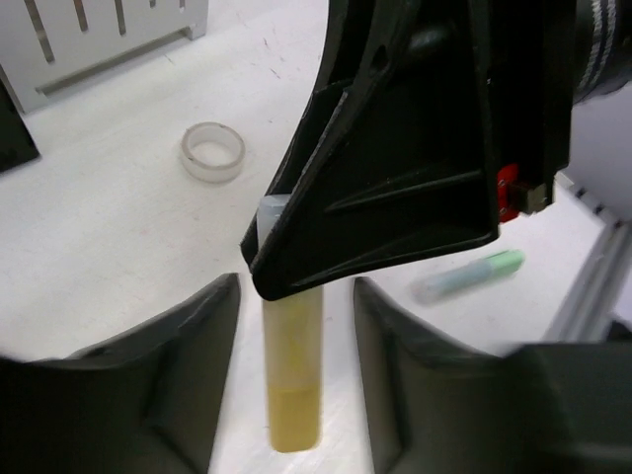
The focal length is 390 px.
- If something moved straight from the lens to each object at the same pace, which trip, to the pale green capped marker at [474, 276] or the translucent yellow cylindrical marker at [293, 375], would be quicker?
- the translucent yellow cylindrical marker
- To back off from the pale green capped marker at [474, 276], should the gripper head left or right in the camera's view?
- left
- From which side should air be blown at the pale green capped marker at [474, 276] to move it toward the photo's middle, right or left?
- right
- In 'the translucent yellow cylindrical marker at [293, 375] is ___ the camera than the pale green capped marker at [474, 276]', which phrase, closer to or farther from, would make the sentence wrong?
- farther from
